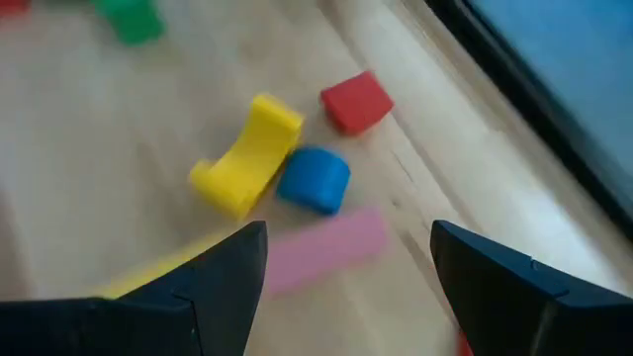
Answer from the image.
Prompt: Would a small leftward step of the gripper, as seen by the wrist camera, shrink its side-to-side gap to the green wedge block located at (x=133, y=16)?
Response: yes

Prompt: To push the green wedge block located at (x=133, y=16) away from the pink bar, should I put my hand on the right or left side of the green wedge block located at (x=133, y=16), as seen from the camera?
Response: right

